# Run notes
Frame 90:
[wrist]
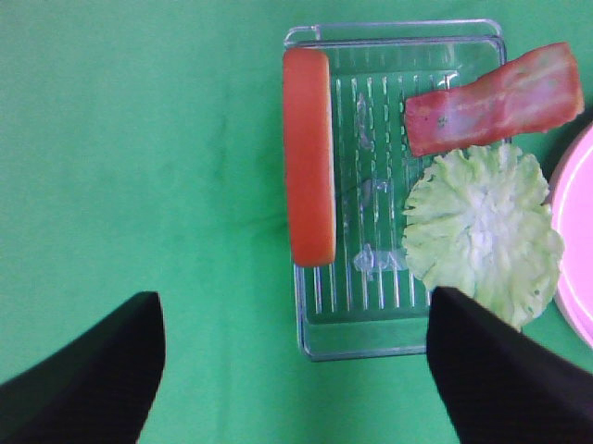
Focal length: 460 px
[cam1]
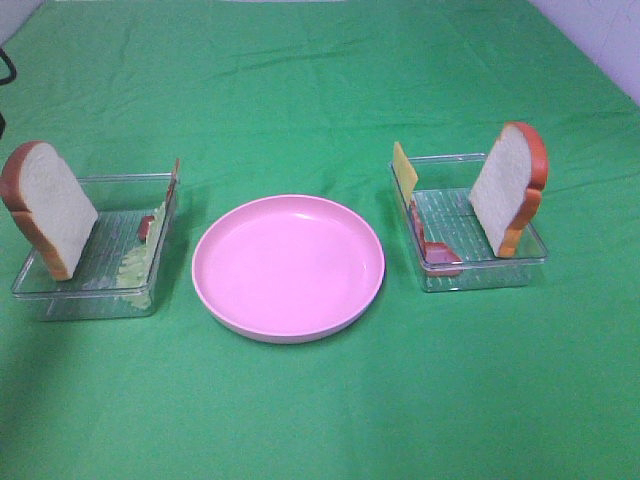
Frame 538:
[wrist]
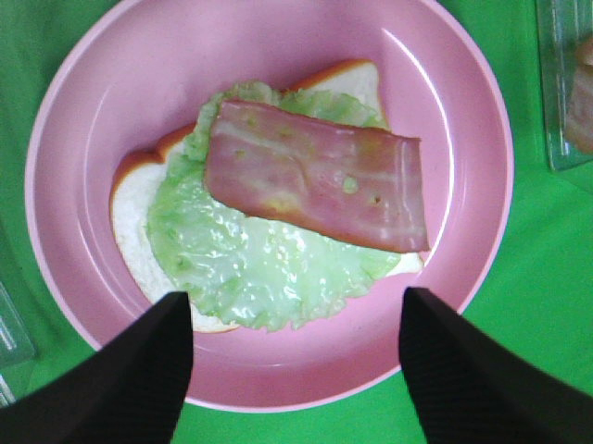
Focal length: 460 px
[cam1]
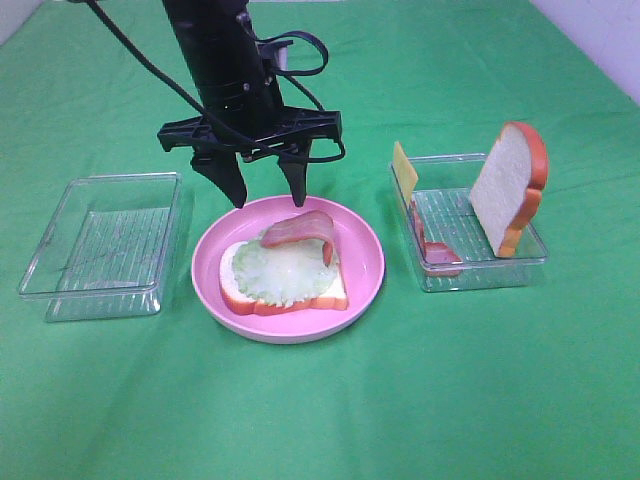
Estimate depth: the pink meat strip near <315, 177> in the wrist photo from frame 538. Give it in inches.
6.9 inches
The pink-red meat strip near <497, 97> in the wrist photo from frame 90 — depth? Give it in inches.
11.1 inches
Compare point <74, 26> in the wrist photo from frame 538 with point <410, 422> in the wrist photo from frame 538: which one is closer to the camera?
point <74, 26> in the wrist photo from frame 538
